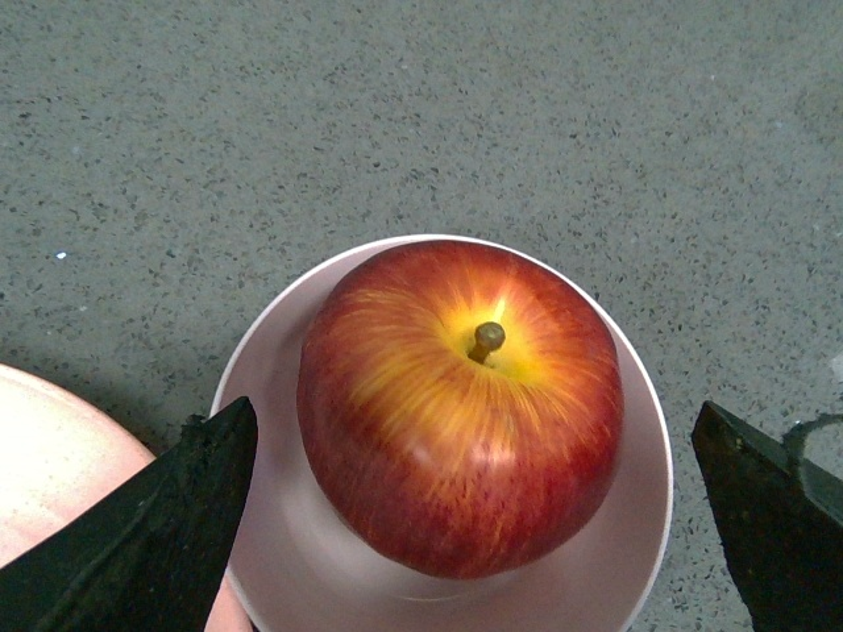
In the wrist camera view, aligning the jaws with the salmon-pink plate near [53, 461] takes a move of 0.110 meters left and 0.036 meters down.
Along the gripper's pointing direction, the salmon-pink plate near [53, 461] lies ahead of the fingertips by 0.025 meters.
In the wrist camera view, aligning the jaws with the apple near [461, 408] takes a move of 0.003 meters left and 0.004 meters up.
